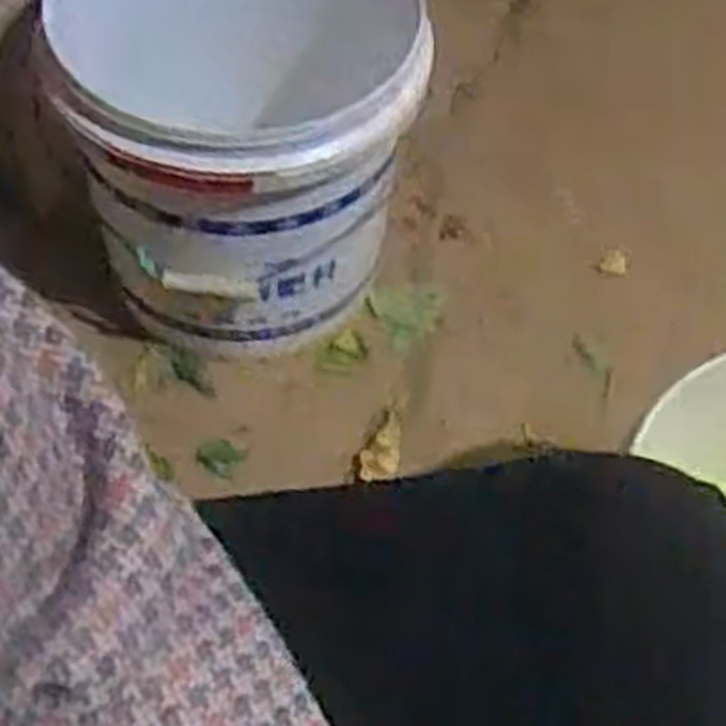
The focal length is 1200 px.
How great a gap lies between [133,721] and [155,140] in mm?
462

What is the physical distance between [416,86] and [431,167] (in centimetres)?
33.9

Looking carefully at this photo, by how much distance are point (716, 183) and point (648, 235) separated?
0.081 metres

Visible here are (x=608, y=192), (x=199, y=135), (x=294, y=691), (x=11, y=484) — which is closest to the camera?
(x=11, y=484)

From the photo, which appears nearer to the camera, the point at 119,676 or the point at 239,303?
the point at 119,676

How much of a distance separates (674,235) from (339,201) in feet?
1.447

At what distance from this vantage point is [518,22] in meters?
1.192

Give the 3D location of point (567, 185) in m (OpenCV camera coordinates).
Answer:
(0.192, -0.167, 1.132)

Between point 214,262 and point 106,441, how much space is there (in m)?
0.463

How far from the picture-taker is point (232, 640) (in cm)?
37.6

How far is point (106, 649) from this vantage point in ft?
1.106

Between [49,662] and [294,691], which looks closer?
[49,662]

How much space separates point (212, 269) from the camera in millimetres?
824

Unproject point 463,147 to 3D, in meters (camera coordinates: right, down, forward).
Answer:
(0.095, -0.202, 1.135)

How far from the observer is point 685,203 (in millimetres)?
1126

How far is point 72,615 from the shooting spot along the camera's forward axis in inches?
13.21

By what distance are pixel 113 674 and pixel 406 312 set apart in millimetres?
635

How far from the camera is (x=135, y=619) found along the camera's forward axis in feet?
1.132

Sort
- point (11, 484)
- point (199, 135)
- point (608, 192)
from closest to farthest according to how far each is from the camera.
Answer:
1. point (11, 484)
2. point (199, 135)
3. point (608, 192)

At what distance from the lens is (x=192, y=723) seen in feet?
1.165

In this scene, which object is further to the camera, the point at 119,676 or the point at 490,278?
the point at 490,278

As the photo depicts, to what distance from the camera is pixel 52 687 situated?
1.082 ft

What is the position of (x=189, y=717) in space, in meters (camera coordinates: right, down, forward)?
(-0.052, 0.106, 0.355)
